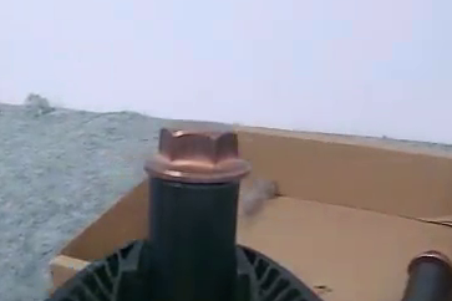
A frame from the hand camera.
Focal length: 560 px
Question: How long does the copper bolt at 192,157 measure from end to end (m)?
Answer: Somewhere around 0.017 m.

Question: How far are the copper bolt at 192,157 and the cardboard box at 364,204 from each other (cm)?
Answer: Roughly 24.0 cm in a straight line.

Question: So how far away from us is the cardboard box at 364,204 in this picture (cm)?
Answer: It's about 32.6 cm away.

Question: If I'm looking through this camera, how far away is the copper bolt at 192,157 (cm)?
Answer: Close to 10.5 cm.

